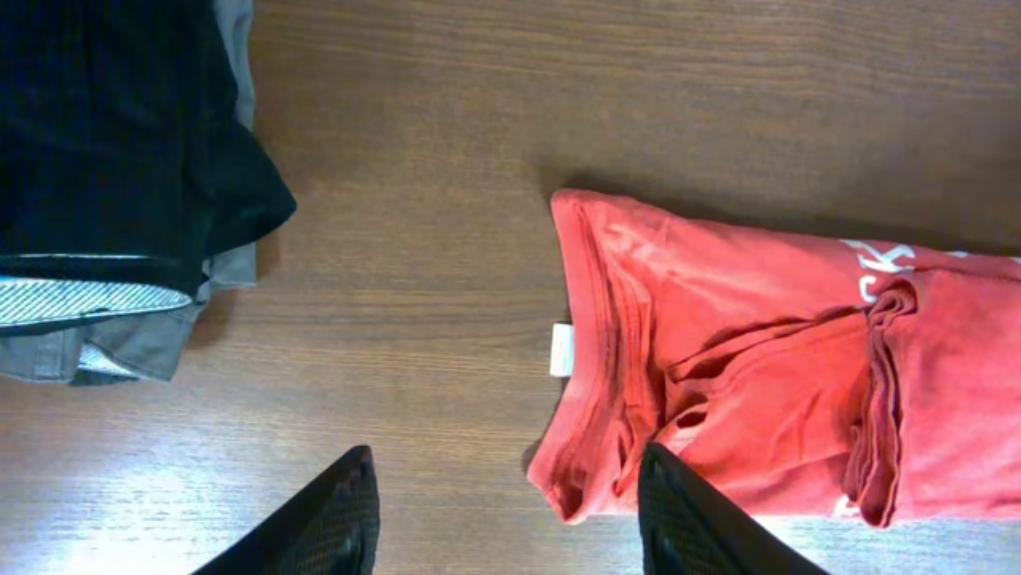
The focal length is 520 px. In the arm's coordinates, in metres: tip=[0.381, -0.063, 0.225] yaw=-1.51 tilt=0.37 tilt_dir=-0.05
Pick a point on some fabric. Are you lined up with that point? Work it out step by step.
Fabric: at (118, 95)
Where the gripper would land: (495, 307)
Offset right in the image: about -0.150 m
Offset up in the image: about 0.098 m
Image right, in the arm's axes = (cos(yaw), sin(yaw)) = (cos(-1.51), sin(-1.51)) = (0.061, -0.998)
Image up, in the arm's axes = (-sin(yaw), cos(yaw)) = (0.998, 0.061)
Move = offset right * image right + offset up * image up = -0.150 * (0.061, -0.998) + 0.098 * (0.998, 0.061) = (0.089, 0.156) m
New position = tip + move = (0.381, -0.063) + (0.089, 0.156) = (0.470, 0.093) m
Length of the move = sqrt(0.089^2 + 0.156^2) = 0.180 m
Lined up (within 0.02 m)? 0.180 >= 0.02, so no
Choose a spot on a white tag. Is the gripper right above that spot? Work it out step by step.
White tag: at (562, 352)
Where the gripper would land: (495, 307)
Offset right in the image: about 0.042 m
Offset up in the image: about -0.029 m
Image right, in the arm's axes = (cos(yaw), sin(yaw)) = (cos(-1.51), sin(-1.51)) = (0.061, -0.998)
Image up, in the arm's axes = (-sin(yaw), cos(yaw)) = (0.998, 0.061)
Move = offset right * image right + offset up * image up = 0.042 * (0.061, -0.998) + (-0.029) * (0.998, 0.061) = (-0.026, -0.044) m
New position = tip + move = (0.381, -0.063) + (-0.026, -0.044) = (0.355, -0.107) m
Length of the move = sqrt((-0.026)^2 + (-0.044)^2) = 0.051 m
Lined up (within 0.02 m)? 0.051 >= 0.02, so no
